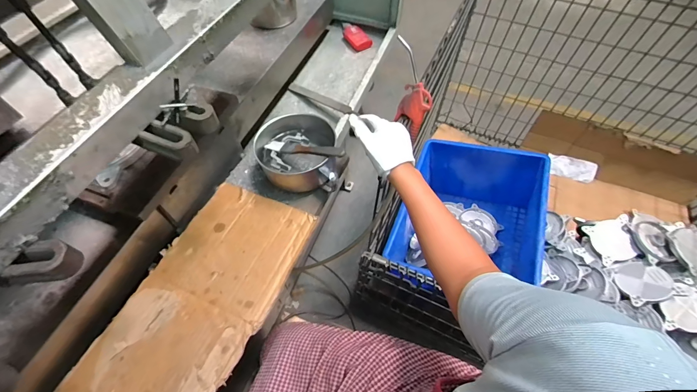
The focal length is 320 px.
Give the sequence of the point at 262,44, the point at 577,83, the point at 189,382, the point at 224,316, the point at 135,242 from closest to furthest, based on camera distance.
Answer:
the point at 189,382 → the point at 224,316 → the point at 135,242 → the point at 262,44 → the point at 577,83

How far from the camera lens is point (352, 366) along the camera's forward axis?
549 mm

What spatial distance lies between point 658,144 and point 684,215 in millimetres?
408

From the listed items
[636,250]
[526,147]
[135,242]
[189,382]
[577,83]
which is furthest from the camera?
[526,147]

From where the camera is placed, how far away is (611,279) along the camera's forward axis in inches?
41.88

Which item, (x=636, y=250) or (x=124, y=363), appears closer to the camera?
(x=124, y=363)

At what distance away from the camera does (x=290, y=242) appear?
543mm

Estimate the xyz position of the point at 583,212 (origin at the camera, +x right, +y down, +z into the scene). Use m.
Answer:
(1.052, 0.072, 1.432)

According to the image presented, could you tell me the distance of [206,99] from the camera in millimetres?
619

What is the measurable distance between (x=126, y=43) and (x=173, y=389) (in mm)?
431

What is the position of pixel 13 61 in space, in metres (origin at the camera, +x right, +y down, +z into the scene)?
(-0.959, -0.384, 0.917)

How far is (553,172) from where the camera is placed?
1.540 metres

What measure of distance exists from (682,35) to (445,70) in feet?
2.468

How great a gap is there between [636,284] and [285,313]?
1.166 meters

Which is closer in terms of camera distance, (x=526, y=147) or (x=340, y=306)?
(x=340, y=306)

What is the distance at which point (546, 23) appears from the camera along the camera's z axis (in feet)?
3.713

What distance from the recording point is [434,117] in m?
1.589

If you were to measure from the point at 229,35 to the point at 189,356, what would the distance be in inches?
18.10

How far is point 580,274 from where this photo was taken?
109.3 centimetres

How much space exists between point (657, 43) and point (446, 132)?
2.552ft

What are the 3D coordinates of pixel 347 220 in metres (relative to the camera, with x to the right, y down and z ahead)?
(-0.003, 0.116, 1.503)

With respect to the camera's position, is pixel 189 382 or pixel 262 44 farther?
pixel 262 44

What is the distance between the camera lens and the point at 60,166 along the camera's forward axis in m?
0.302
